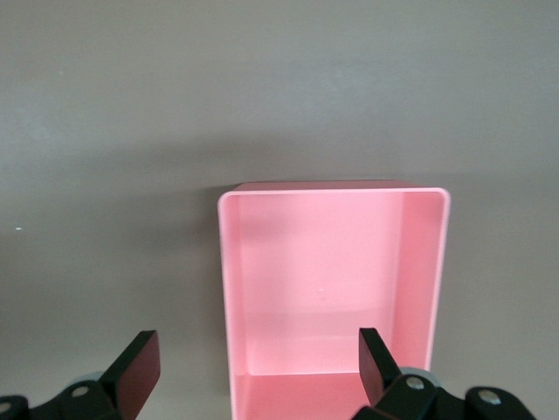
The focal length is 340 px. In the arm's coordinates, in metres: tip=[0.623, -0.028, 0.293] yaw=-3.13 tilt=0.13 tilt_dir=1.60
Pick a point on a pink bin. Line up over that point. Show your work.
Pink bin: at (325, 260)
Where the gripper would land: (270, 202)
Gap right in the picture ≈ 0.075 m
Gap up in the picture ≈ -0.084 m
Picture right, in the arm's axes = (cos(yaw), sin(yaw)) = (cos(-3.13), sin(-3.13)) = (-1.000, -0.012)
Picture up, in the arm's axes = (-sin(yaw), cos(yaw)) = (0.012, -1.000)
Move = gap right · picture right + gap up · picture up = 0.075 · (-1.000, -0.012) + (-0.084) · (0.012, -1.000) = (-0.076, 0.083) m
New position = tip + move = (0.623, -0.028) + (-0.076, 0.083) = (0.547, 0.055) m
Length of the move = √((-0.076)² + 0.083²) = 0.113 m
Lined up before moving (within 0.02 m)? 0.113 ≥ 0.02, so no
